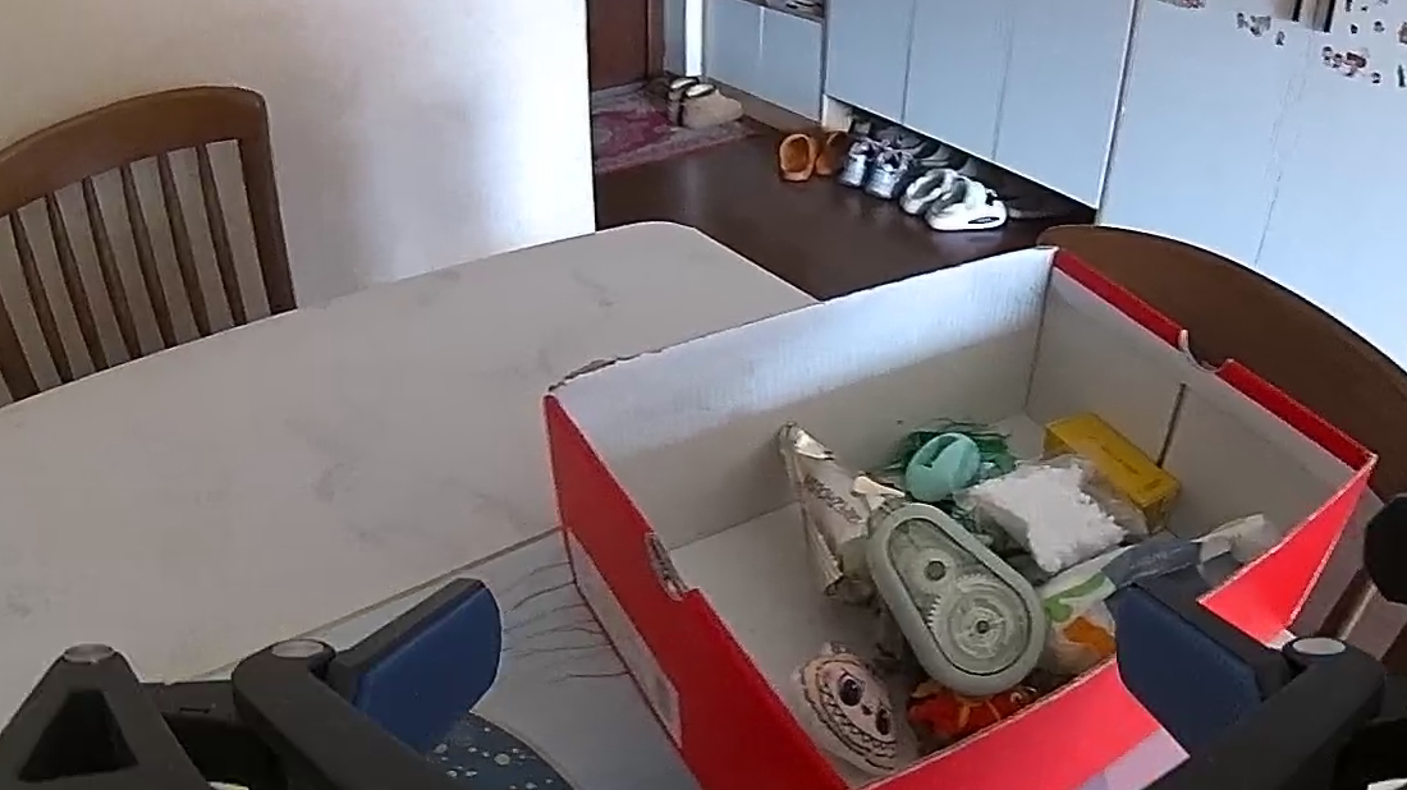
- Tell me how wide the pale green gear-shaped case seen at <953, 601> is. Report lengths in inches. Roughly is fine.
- Approximately 2in.
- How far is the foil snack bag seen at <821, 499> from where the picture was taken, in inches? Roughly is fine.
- 16in, roughly.
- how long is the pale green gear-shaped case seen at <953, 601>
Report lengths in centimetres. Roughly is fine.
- Best guess, 8cm.
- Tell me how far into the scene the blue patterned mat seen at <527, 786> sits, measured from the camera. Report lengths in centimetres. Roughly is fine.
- Somewhere near 33cm.
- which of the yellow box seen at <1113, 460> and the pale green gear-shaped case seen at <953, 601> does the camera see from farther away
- The yellow box lies farther out.
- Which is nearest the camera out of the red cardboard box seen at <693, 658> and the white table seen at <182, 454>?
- The red cardboard box is closer.
